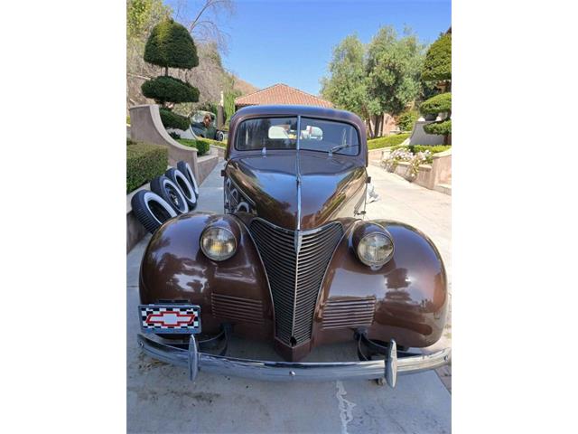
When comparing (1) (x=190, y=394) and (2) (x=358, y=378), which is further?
(1) (x=190, y=394)

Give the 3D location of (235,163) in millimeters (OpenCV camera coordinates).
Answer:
(-491, -491, 3131)

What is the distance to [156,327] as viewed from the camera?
6.77 feet

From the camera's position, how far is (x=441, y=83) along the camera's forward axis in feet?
50.3

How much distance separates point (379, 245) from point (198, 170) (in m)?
9.12

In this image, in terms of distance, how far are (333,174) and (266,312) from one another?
3.70 feet

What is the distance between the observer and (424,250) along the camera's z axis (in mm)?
2191

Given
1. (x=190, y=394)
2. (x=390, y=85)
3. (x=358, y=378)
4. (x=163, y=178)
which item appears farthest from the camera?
(x=390, y=85)

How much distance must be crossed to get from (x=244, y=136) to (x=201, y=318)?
2022 mm

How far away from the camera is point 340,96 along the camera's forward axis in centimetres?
2436

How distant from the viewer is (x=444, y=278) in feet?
7.11

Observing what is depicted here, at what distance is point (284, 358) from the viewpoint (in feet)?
6.77

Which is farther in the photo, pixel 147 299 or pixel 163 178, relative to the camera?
pixel 163 178

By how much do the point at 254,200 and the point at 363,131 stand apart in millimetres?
1802

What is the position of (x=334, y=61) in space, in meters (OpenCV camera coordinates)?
(3.44, -11.67, 25.80)

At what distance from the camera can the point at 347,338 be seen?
2.16m

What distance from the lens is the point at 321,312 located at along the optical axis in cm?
206

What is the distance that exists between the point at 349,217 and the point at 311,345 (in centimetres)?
103

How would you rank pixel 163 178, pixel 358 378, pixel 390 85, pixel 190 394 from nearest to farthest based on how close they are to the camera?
pixel 358 378
pixel 190 394
pixel 163 178
pixel 390 85

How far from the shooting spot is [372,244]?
6.73 feet

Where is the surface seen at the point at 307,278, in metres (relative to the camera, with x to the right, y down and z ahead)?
(0.11, 0.36, 2.05)

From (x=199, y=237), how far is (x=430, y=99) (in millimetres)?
14002

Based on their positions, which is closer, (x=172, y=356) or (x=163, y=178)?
(x=172, y=356)
